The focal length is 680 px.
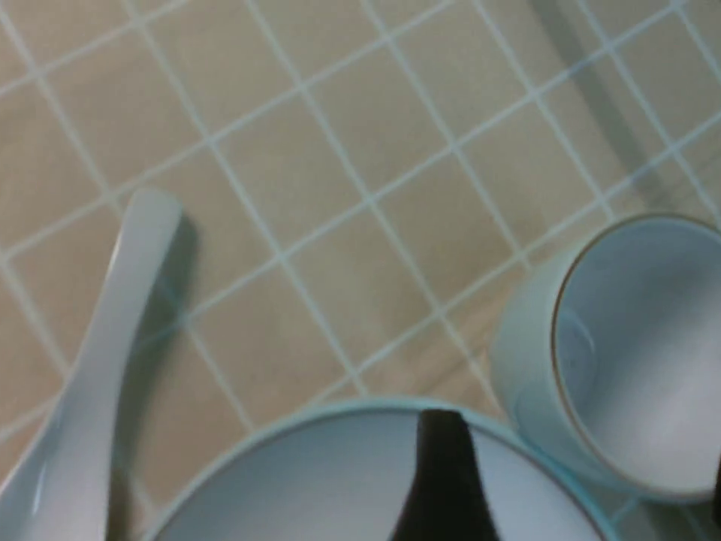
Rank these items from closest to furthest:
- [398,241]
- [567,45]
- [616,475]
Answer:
[616,475]
[398,241]
[567,45]

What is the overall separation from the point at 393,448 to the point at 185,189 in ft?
0.376

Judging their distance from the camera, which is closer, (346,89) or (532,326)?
(532,326)

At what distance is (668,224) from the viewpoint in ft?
0.641

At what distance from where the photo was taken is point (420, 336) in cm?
24.7

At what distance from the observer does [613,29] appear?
0.283 meters

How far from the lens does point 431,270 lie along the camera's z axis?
25.2 centimetres

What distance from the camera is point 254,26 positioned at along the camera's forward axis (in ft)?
0.837

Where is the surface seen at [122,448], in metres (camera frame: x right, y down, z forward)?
(-0.078, 0.058, 0.221)

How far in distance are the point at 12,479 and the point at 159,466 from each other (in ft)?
0.145

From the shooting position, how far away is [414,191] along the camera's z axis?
0.840 feet

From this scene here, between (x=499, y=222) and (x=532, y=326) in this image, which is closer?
(x=532, y=326)

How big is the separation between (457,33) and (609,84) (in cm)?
6.5

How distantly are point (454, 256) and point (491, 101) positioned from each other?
0.212 ft

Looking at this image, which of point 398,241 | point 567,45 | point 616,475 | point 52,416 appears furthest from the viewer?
point 567,45

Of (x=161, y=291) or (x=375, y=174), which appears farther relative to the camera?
(x=375, y=174)

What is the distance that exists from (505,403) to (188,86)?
15.9 cm

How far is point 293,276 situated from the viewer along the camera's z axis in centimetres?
24.2

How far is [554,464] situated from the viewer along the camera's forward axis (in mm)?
226

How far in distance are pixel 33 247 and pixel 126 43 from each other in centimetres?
8.0

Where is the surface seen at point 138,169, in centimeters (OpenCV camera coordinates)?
(-7.8, -3.5, 23.8)

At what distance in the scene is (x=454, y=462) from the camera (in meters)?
0.104

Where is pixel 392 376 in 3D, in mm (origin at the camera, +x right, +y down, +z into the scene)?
(11, 38, 242)
